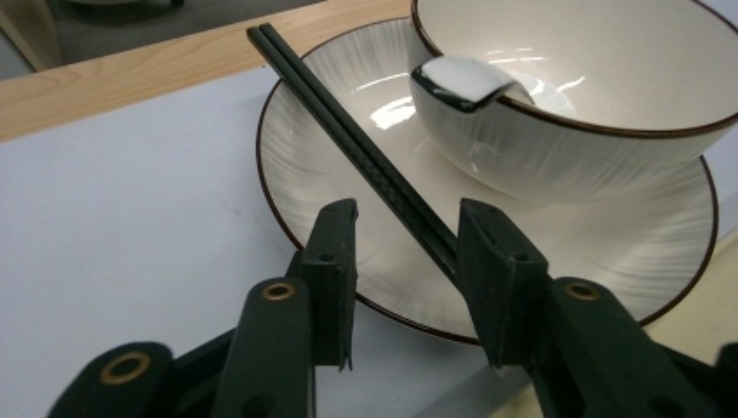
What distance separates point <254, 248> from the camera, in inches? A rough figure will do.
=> About 6 in.
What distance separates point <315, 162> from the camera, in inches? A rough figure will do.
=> About 7 in.
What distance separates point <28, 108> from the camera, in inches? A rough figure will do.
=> About 9 in.
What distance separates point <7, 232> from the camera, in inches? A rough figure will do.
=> About 6 in.
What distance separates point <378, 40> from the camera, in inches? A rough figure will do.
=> About 8 in.
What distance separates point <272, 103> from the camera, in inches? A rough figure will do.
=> About 6 in.
